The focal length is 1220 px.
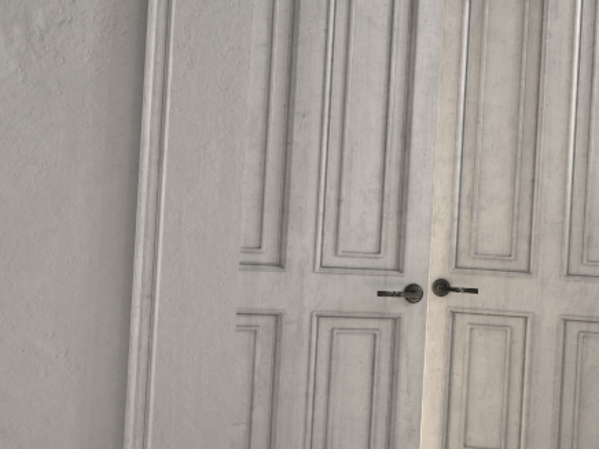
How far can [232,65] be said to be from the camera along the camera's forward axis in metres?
4.80

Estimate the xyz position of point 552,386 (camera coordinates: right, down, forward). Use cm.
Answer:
(111, 71, 530)

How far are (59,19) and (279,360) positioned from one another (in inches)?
62.1

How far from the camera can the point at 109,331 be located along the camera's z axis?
4.75 metres

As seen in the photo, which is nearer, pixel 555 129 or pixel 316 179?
pixel 316 179

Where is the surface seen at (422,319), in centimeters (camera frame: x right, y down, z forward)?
(51, 39, 499)

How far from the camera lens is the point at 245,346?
16.0ft

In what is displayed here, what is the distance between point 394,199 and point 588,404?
1.28 metres

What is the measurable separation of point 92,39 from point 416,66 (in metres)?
1.30

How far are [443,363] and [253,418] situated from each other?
0.98 m

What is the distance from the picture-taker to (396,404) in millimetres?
4986

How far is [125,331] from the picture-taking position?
4760 mm

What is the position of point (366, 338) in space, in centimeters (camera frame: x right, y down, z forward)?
(27, 46, 497)

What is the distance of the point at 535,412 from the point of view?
5.32 meters

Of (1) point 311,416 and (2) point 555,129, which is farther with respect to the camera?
(2) point 555,129

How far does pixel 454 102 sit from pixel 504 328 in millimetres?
1027

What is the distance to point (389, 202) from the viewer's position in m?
4.97

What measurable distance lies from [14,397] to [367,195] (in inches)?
62.1

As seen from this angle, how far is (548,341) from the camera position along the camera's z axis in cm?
529

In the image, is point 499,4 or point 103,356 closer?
point 103,356

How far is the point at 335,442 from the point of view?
4.97 metres
